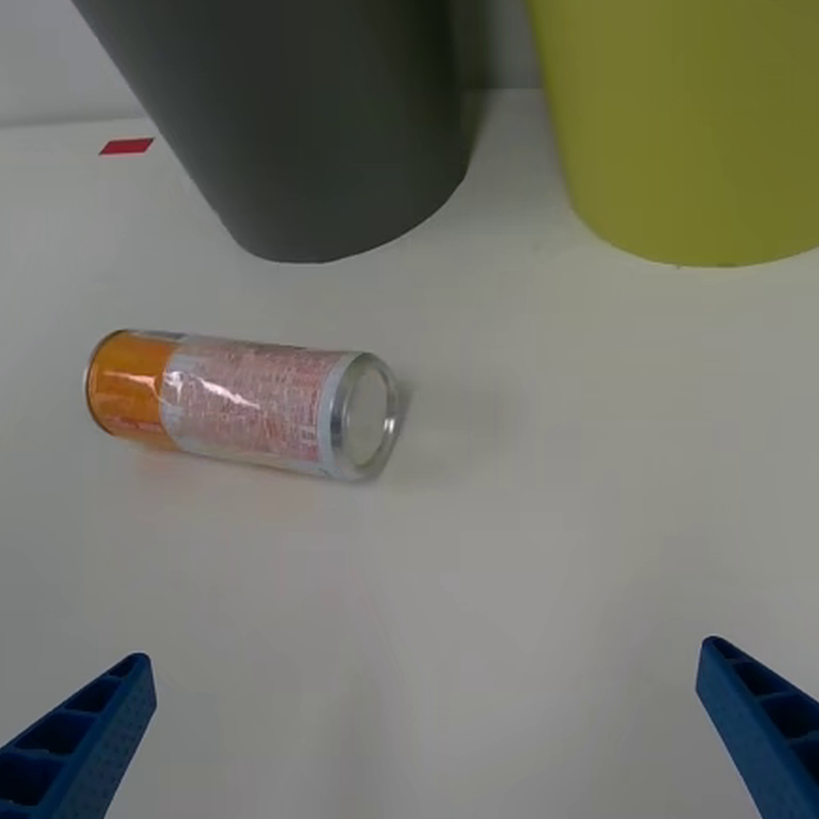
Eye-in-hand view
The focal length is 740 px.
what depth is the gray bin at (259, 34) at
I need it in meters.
About 0.306 meters from the camera.
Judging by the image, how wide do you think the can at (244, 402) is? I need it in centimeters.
Close to 5.2 centimeters.
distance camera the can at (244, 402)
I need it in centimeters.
Around 29.4 centimeters.
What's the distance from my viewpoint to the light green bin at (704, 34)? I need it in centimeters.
It's 25.3 centimeters away.
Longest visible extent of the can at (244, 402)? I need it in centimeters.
It's 14.0 centimeters long.
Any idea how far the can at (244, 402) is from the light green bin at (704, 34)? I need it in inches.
roughly 8.4 inches
